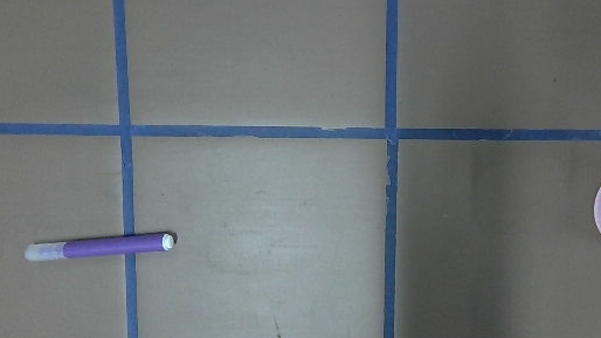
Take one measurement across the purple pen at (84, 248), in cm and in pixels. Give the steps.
Actual size ~ 13.8 cm
Endpoints: (26, 253), (175, 241)
Size in the image = sqrt((175 - 26)**2 + (253 - 241)**2) = 149 px
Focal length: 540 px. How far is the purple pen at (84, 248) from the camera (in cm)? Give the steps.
Distance = focal length * actual size / size in the image = 540 * 13.8 / 149 = 50.0 cm
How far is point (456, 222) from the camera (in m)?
0.49
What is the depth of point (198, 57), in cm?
48.0
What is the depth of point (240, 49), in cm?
47.8
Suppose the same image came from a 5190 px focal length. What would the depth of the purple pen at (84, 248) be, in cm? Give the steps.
Distance = focal length * actual size / size in the image = 5190 * 13.8 / 149 = 480.7 cm
